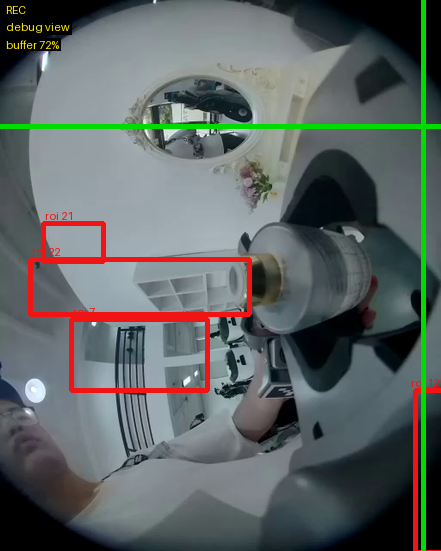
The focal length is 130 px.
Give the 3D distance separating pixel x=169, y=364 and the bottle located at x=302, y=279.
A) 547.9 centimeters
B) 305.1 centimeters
B
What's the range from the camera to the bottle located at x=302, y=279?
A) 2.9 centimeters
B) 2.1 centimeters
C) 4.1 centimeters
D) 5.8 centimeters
D
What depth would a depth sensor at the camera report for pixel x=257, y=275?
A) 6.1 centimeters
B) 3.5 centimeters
A
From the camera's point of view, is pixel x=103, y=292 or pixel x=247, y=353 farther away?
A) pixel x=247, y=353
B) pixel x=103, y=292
A
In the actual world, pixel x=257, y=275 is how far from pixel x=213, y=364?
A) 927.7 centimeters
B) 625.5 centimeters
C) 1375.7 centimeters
B
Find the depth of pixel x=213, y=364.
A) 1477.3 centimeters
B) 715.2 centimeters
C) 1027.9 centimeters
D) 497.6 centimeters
D
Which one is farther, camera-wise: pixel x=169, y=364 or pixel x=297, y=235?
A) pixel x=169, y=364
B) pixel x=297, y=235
A
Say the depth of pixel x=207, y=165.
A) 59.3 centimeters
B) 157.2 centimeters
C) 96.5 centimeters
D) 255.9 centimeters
A
